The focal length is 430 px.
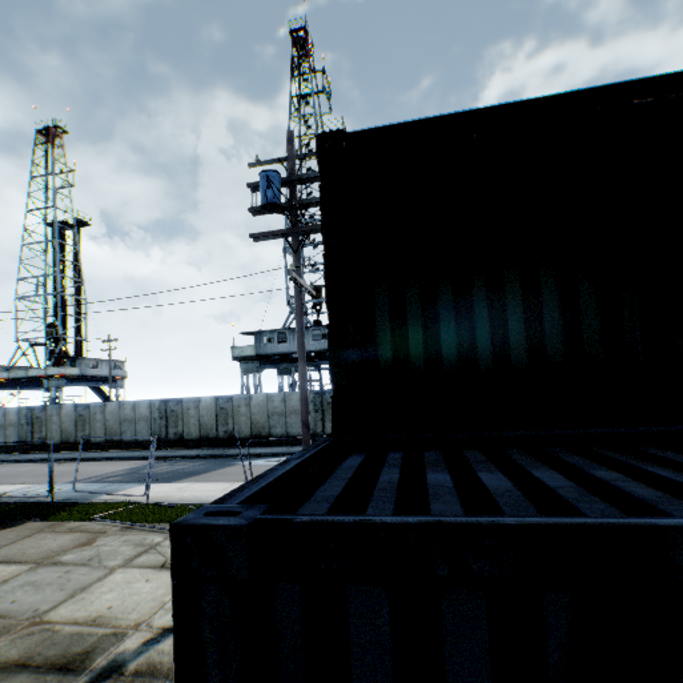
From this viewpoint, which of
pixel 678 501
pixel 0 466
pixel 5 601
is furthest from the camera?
pixel 0 466

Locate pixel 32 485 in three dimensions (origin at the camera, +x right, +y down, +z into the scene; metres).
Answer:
(-13.49, 6.27, 17.63)

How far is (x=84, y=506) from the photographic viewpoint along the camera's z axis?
13.6m

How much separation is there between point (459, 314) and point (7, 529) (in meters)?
14.0

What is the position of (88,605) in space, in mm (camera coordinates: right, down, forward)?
(-4341, 4516, 6874)

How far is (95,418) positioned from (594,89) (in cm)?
3320

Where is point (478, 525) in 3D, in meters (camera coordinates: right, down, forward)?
(0.42, 0.57, 1.32)

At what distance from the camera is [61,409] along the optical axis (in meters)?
29.9

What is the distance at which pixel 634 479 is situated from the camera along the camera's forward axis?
7.60 feet

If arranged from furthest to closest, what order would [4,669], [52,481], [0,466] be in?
[0,466] > [52,481] > [4,669]

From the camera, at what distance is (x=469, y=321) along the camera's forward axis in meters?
4.03

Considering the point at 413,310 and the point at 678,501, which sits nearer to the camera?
the point at 678,501

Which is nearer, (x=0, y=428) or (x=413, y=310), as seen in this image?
(x=413, y=310)

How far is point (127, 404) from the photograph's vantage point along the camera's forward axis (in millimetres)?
29102

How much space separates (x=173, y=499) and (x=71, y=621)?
7766 mm

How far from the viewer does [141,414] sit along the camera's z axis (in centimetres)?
2884

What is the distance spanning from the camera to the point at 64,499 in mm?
14643

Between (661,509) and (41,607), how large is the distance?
29.7ft

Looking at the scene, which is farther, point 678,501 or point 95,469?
point 95,469

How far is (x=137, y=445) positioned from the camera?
28.6 metres

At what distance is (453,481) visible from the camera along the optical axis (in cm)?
239

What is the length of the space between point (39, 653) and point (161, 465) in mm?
18155

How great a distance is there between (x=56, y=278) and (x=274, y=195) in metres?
49.1
